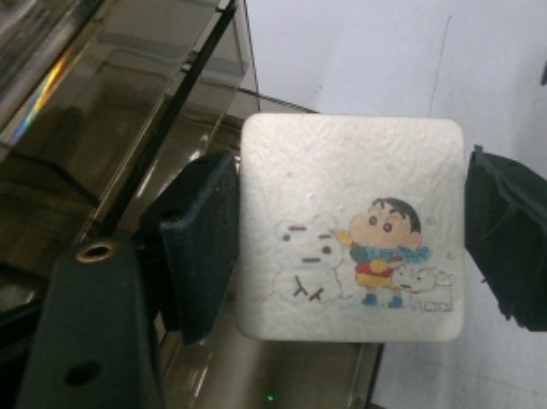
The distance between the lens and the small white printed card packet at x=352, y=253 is 9 cm.
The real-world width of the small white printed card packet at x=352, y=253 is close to 5 cm.
